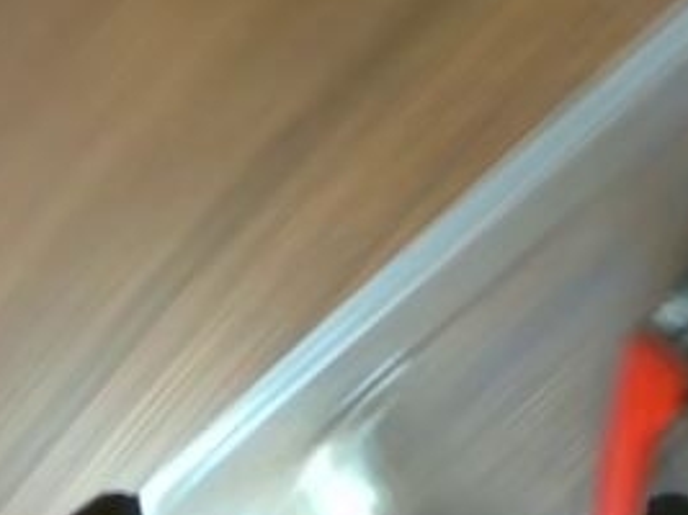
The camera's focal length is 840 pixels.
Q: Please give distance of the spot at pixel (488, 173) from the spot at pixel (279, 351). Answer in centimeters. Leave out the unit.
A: 9.2
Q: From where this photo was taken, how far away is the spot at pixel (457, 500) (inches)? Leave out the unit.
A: 10.6
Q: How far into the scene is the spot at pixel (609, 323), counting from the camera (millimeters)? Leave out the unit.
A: 255
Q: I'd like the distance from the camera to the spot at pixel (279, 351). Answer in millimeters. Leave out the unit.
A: 287
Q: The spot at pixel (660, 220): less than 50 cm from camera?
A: Yes
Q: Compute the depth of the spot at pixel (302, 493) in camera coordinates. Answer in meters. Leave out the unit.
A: 0.285
